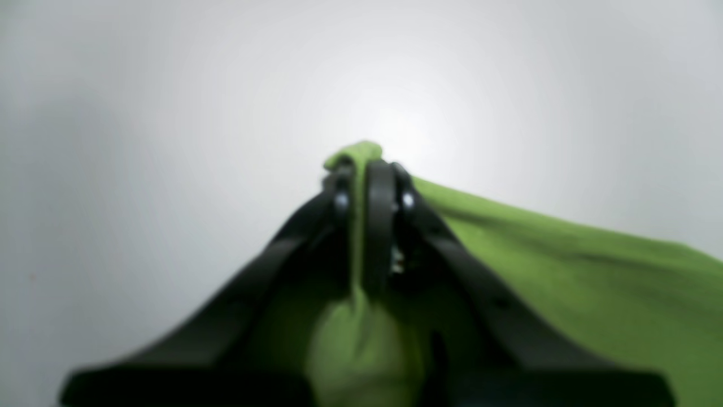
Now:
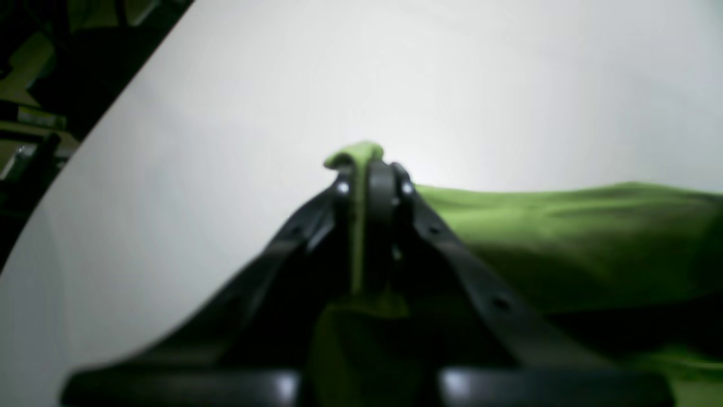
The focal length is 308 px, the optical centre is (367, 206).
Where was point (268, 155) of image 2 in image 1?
[183, 195]
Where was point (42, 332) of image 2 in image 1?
out of view
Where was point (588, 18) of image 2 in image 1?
out of view
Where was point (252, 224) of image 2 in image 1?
hidden
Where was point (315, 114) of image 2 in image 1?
[282, 86]
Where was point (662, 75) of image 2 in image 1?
out of view
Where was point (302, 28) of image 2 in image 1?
out of view
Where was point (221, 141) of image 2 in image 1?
[83, 143]
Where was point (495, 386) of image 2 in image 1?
on the gripper
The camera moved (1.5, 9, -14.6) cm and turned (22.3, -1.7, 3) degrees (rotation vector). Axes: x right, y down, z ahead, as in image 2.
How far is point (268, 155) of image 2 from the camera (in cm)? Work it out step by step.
Match in image 1: (183, 195)
Lens distortion: small
With the camera's turn undone = (183, 195) rotated by (-22.3, 1.7, -3) degrees = (186, 329)
Parallax in y = 329 − 155 = 174 px
Pixels from centre = 329 − 206 = 123 px
Depth = (focal length × move down − pixels from centre × move ahead) / parallax = (308 × 9 − 123 × (-14.6)) / 174 = (2772 − (-1795.8)) / 174 = 4567.8 / 174 = 26.3 cm
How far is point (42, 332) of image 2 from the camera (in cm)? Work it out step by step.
Match in image 1: out of view, so can't triangulate
Depth ≈ 19.7 cm
